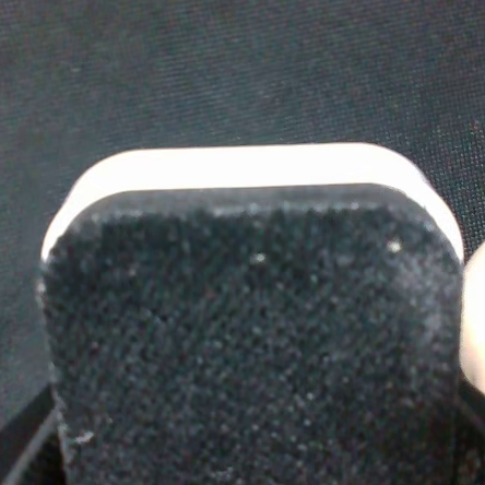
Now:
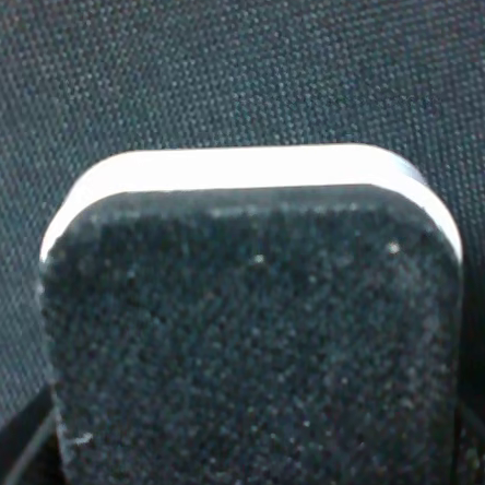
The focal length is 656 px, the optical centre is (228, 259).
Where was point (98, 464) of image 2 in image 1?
moved
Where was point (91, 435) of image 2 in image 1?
moved
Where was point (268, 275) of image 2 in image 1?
moved
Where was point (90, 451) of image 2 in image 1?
moved
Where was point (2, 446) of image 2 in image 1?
on the gripper
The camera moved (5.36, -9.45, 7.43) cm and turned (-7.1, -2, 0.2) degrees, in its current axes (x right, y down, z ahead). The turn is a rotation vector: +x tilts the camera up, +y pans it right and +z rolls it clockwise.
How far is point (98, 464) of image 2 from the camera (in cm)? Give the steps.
Match in image 1: it moved, so can't triangulate
Depth by eye ≈ 9.3 cm
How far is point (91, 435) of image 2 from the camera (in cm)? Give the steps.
Match in image 1: it moved, so can't triangulate
Depth by eye ≈ 9.1 cm
